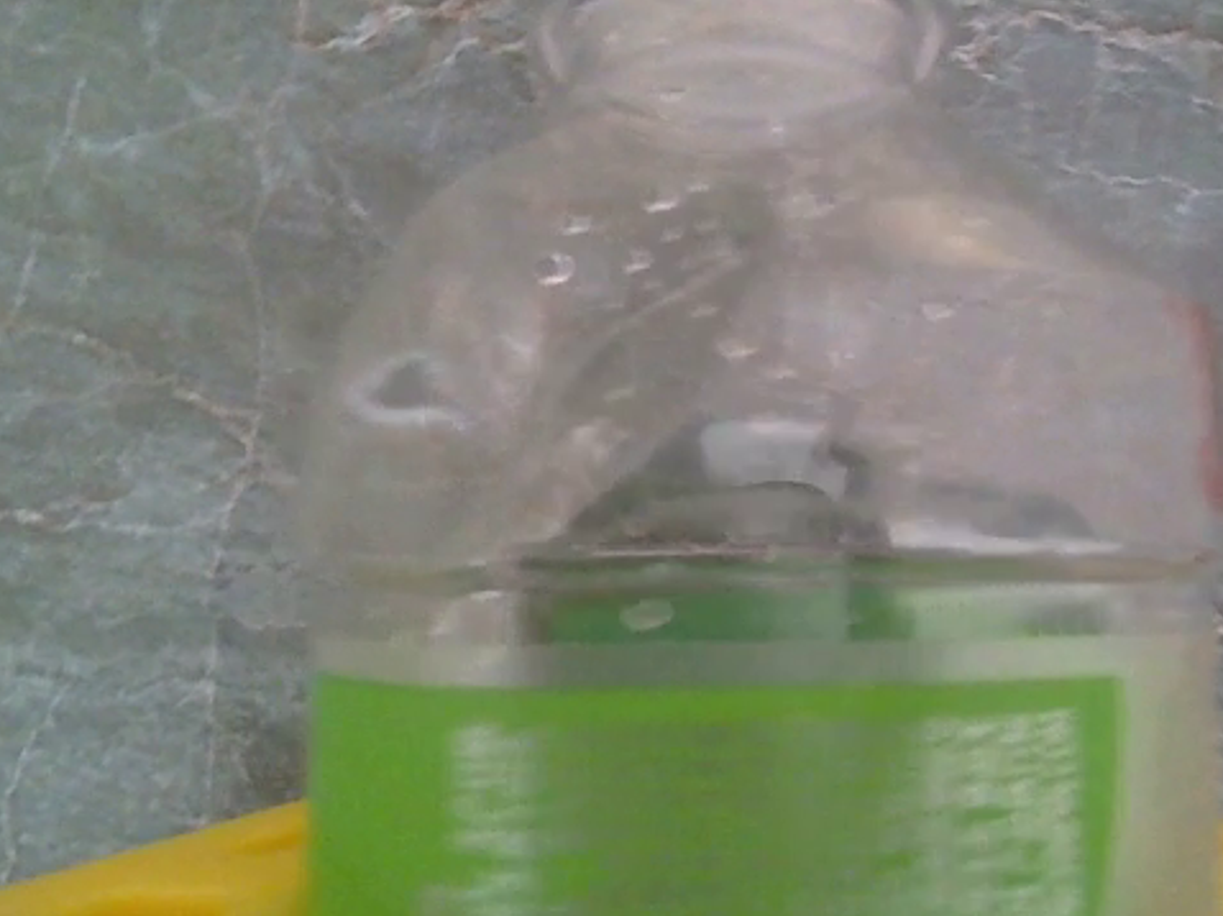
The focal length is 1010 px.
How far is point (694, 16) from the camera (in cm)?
8.2
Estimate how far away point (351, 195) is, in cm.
10.6
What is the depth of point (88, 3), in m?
0.104
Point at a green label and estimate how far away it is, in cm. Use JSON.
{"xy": [605, 881], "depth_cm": 5.0}
